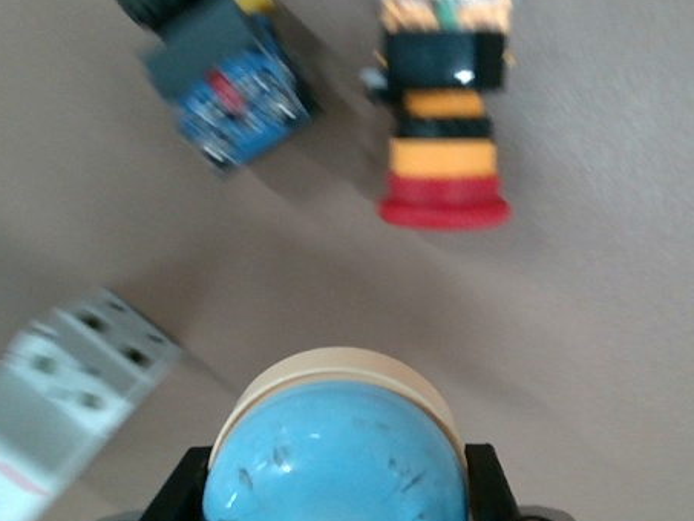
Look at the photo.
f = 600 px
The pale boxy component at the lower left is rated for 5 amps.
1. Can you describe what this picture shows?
A blurry view of a plain greyish-beige surface with a scuffed blue dome between black gripper fingers, a pale boxy component with holes, a blue circuit-board-like part and a red, yellow and black part.
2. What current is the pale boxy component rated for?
5 amps
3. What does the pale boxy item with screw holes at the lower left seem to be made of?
Plastic
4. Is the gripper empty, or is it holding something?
Holding something
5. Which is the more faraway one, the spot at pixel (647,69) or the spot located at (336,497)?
The spot at pixel (647,69).
